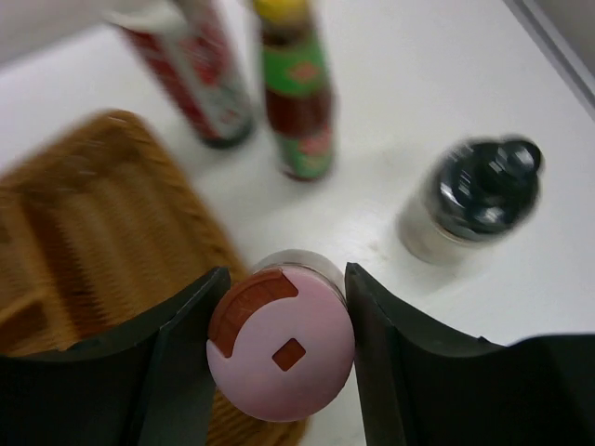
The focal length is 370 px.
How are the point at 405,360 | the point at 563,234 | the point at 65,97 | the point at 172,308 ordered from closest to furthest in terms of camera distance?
the point at 405,360 < the point at 172,308 < the point at 563,234 < the point at 65,97

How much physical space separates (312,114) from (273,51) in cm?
5.2

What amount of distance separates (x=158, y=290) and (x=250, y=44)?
0.246m

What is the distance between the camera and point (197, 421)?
9.5 centimetres

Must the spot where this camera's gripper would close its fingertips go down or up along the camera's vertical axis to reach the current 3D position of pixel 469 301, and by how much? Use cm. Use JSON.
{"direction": "down", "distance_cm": 3.9}

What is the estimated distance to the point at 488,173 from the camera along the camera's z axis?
17.6 centimetres

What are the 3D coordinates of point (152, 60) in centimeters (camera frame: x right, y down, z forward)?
(-9.0, -10.1, 22.1)

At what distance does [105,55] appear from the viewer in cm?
36.8

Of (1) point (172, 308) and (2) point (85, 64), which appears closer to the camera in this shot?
(1) point (172, 308)

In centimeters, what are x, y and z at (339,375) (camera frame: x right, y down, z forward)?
(1.1, 4.0, 9.7)

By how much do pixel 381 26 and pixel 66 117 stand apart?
31.8cm

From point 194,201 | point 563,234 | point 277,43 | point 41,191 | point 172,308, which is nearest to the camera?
point 172,308

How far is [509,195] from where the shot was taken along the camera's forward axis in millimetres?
177

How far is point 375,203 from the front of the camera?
30.7 cm

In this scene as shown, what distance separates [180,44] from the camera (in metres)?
0.219

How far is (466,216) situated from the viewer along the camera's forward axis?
18.7 cm

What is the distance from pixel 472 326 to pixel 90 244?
31.9cm

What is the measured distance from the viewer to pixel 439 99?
325 mm

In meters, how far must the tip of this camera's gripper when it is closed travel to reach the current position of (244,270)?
0.104

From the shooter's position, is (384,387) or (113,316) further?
(113,316)

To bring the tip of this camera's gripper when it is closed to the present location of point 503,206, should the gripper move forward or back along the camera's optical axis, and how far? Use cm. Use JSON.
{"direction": "forward", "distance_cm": 3.1}

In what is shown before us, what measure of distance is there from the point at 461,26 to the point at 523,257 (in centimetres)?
22.2

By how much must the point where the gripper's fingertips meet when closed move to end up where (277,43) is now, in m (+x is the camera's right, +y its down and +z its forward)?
(-0.005, -0.106, 0.023)

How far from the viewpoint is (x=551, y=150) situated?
1.005 feet

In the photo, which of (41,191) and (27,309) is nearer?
(27,309)

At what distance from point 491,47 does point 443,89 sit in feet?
0.209

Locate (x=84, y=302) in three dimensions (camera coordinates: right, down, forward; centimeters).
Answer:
(-17.1, 6.1, 28.8)
